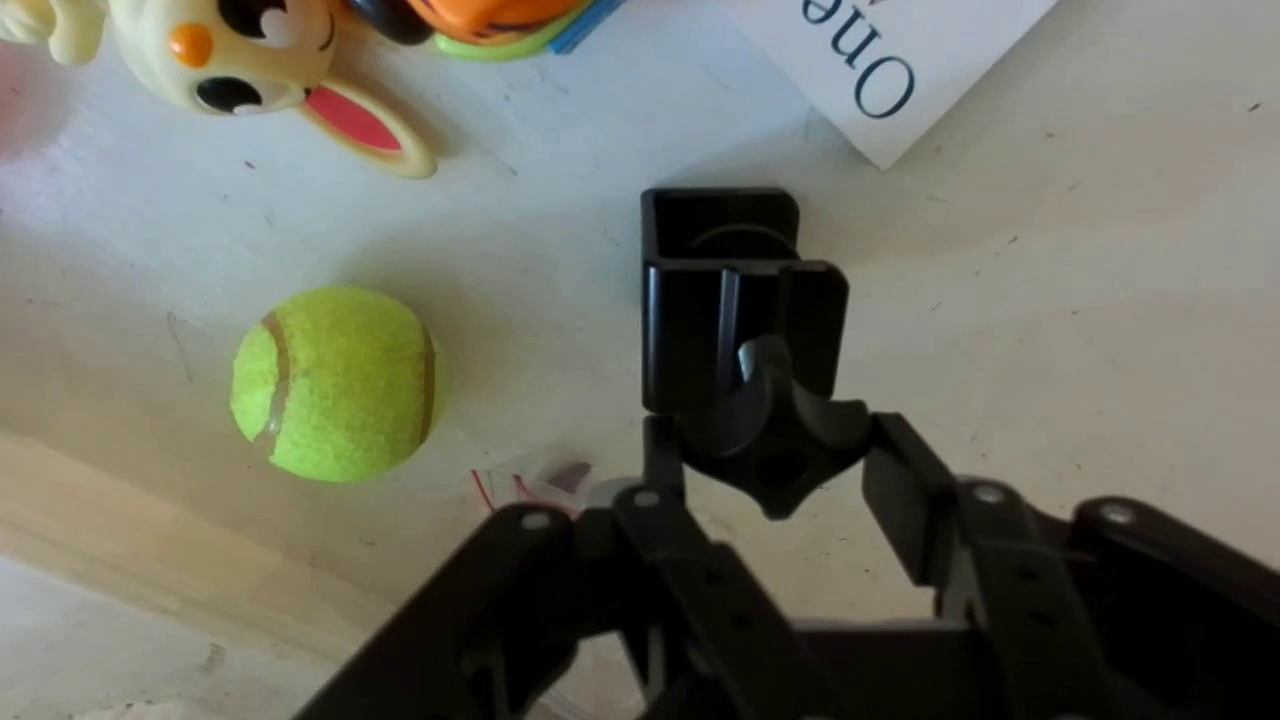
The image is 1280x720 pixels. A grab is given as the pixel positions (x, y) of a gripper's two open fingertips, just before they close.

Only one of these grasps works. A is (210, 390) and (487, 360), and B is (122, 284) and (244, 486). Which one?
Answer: A

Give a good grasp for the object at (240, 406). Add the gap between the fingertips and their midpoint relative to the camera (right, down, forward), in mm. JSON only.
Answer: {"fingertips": [[214, 310], [470, 422]], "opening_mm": 83, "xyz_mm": [-93, 1, 232]}

